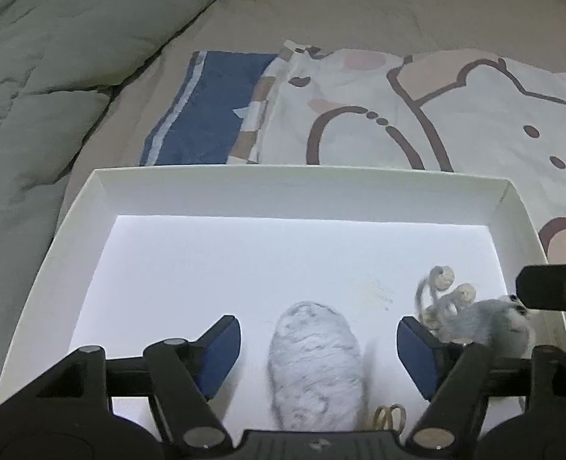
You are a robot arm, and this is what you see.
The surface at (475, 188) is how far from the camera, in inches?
10 inches or so.
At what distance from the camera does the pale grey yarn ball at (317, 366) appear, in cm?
Roughly 18 centimeters from the viewpoint.
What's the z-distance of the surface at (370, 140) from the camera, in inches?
That's 14 inches.
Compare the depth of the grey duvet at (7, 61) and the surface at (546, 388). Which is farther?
I think the grey duvet at (7, 61).
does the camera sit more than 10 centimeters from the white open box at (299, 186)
Yes.
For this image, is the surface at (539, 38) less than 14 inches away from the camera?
No.
